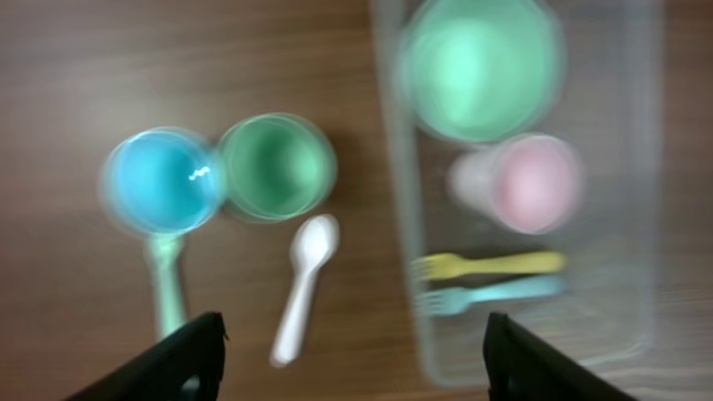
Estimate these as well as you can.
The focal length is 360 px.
Prompt: In a horizontally flipped, selfie-style version of this photo, is the green bowl at x=479, y=67 on the right or left?
1) left
2) right
Response: 1)

Prompt: Suppose a fan blew on the container at x=593, y=321 from the side that faces the centre of the picture. Which way would it get pushed, right or left?
1) left
2) right
Response: 2)

Prompt: Judging by the camera image, is 'the gripper is not to the right of the blue cup at x=162, y=179' false or true?
1) true
2) false
Response: 2)

Prompt: Which direction, left or right, would you tug the container at x=593, y=321 to get it farther from the middle of the image?
1) left
2) right
Response: 2)

